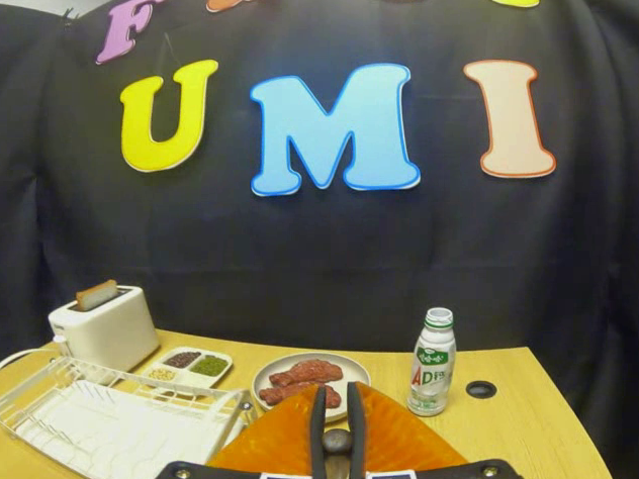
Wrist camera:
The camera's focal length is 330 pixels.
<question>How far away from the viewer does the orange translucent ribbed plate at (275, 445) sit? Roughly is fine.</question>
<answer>0.08 meters.</answer>
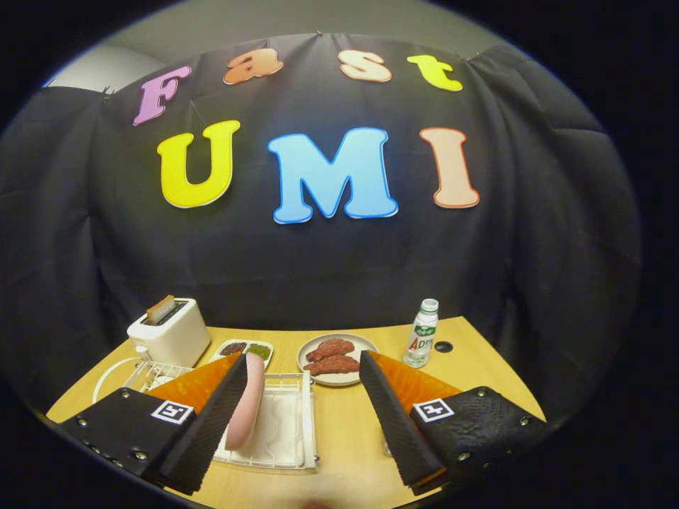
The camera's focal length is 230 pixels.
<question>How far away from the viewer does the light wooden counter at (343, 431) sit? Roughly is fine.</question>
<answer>0.30 meters.</answer>
